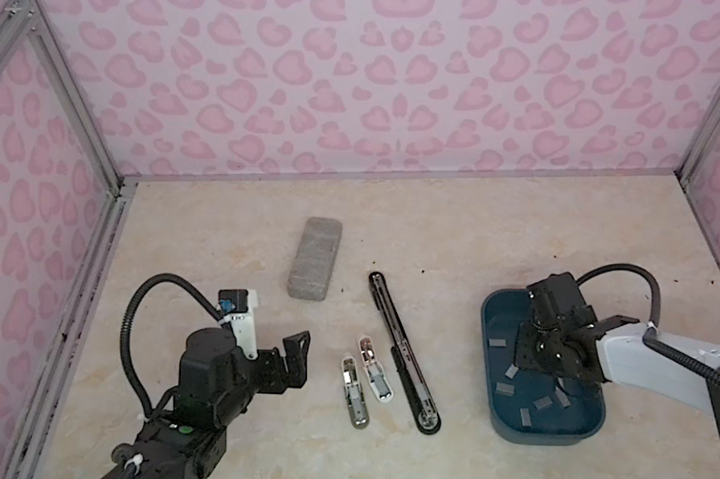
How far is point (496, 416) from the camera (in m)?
0.85
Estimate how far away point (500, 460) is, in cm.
87.3
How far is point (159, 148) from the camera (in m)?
1.22
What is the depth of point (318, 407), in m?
0.92
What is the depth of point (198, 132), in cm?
118.9
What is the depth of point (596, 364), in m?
0.69
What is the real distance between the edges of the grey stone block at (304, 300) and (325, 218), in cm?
17.2
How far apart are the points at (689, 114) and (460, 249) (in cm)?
52.2
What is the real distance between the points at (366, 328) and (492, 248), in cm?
29.1
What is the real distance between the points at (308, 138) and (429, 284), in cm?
38.4
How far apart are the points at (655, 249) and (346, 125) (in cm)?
62.8
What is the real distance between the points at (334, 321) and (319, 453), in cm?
22.4
